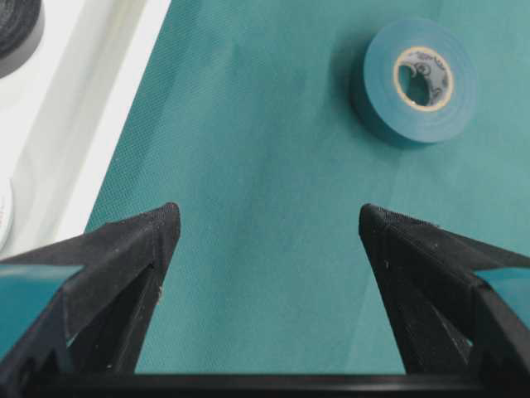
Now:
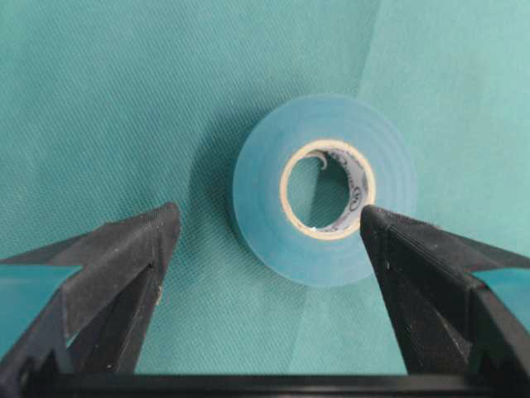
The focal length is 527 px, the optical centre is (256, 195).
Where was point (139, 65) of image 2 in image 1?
out of view
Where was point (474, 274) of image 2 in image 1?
on the gripper
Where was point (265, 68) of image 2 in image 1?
[374, 11]
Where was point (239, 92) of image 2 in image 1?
[358, 23]
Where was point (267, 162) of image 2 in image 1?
[385, 56]
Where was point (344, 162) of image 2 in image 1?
[428, 71]
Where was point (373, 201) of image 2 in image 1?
[451, 89]
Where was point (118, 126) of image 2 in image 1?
[282, 34]
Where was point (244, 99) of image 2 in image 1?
[361, 28]
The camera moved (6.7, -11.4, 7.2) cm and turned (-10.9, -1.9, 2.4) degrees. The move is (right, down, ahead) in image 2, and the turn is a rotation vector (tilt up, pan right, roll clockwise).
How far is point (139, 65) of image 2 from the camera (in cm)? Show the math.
In image 1: out of view, so can't triangulate
Depth: about 18.9 cm
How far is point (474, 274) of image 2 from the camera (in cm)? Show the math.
In image 1: it moves with the camera, so can't triangulate
Depth: about 9.9 cm
